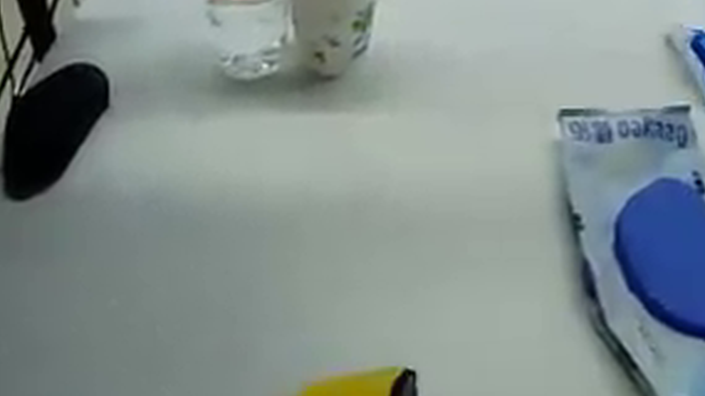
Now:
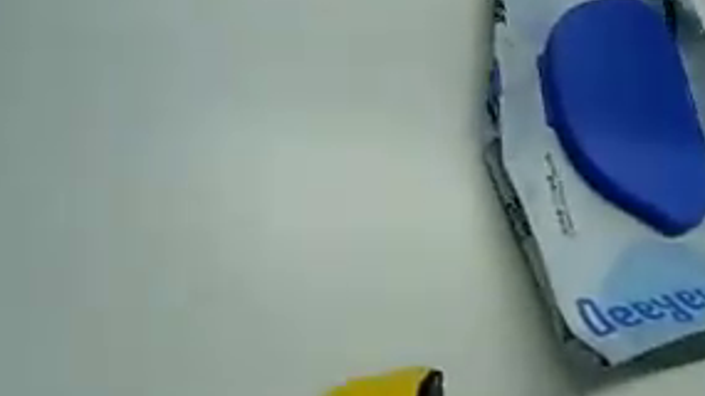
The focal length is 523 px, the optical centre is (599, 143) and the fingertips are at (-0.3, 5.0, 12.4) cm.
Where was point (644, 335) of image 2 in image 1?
out of view
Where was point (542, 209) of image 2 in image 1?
[640, 349]
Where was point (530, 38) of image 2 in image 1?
[603, 233]
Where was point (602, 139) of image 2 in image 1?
[670, 292]
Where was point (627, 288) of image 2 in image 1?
out of view
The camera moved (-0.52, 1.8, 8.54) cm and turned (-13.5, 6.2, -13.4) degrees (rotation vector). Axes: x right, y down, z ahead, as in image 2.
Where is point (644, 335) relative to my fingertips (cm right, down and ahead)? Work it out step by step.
In image 1: out of view, so can't triangulate
Depth ≈ 14.6 cm
Right of the camera ≈ 1.3 cm
Down from the camera ≈ 5.6 cm
From the fingertips = (right, down, depth) − fingertips = (1.3, 5.6, 14.6) − (-0.3, 5.0, 12.4) = (1.6, 0.6, 2.2) cm
Is that point where the fingertips would close? no
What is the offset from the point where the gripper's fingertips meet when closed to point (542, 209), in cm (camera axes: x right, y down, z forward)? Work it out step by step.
In image 1: (640, 349)
Lens distortion: small
With the camera's turn undone = (640, 349) rotated by (13.5, -6.2, 13.4) degrees = (551, 215)
Parallax in x = 551 − 542 = 9 px, too small to triangulate
Depth ≈ 16.3 cm
Right of the camera = (x − centre x) × depth / focal length = (542 − 599) × 16.3 / 523 = -1.8 cm
Down from the camera = (y − centre y) × depth / focal length = (209 − 143) × 16.3 / 523 = 2.1 cm
From the fingertips = (right, down, depth) − fingertips = (-1.8, 2.1, 16.3) − (-0.3, 5.0, 12.4) = (-1.5, -2.9, 3.9) cm
Is that point where the fingertips would close? no
